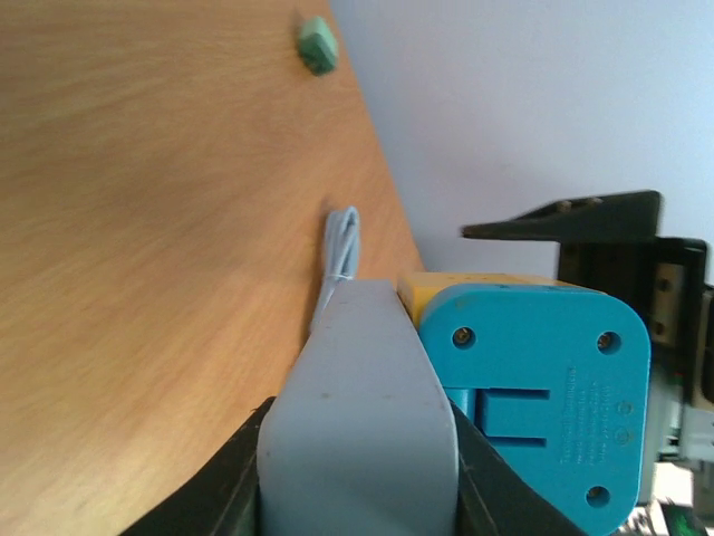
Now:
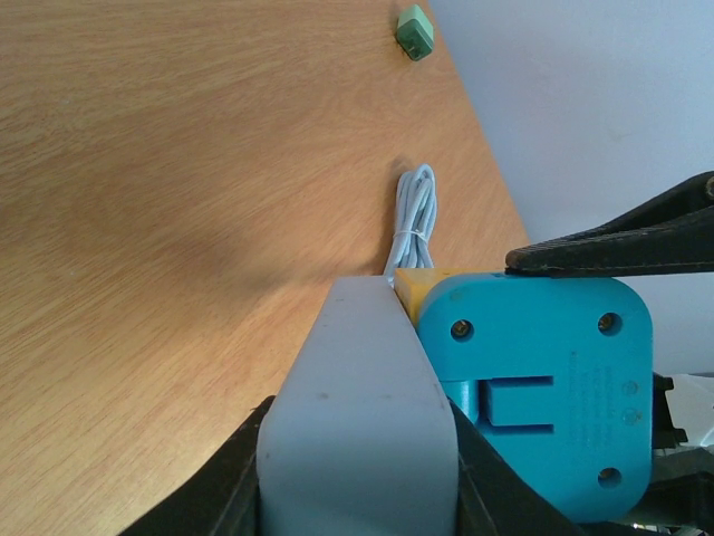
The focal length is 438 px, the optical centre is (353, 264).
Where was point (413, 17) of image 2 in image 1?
[316, 30]
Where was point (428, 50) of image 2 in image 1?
[331, 67]
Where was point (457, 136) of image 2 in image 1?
[357, 157]
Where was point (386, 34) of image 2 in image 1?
[287, 45]
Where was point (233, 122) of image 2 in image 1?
[97, 158]
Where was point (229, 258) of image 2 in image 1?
[88, 334]
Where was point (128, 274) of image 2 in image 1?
out of view
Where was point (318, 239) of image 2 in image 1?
[204, 291]
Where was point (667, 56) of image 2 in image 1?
[547, 99]
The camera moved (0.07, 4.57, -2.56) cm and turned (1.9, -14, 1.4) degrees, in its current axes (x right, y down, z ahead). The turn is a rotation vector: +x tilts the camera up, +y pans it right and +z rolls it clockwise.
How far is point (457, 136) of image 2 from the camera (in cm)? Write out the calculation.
Same point in image 1: (357, 157)
Lens distortion: small
Without the rotation = (357, 157) rotated by (-1.9, 14, -1.4) degrees = (463, 168)
Parallax in y = 168 - 136 = 32 px
Pixels from centre = 168 - 264 = -96 px
Depth = (focal length * move down - pixels from centre * move ahead) / parallax = (438 * 4.57 - (-96) * (-2.56)) / 32 = (2001.66 - 245.76) / 32 = 1755.9 / 32 = 54.9 cm
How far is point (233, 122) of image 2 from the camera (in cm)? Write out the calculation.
Same point in image 1: (97, 158)
Lens distortion: small
Without the rotation = (97, 158) rotated by (-1.9, 14, -1.4) degrees = (224, 188)
Parallax in y = 188 - 122 = 66 px
Pixels from centre = 188 - 264 = -76 px
Depth = (focal length * move down - pixels from centre * move ahead) / parallax = (438 * 4.57 - (-76) * (-2.56)) / 66 = (2001.66 - 194.56) / 66 = 1807.1 / 66 = 27.4 cm
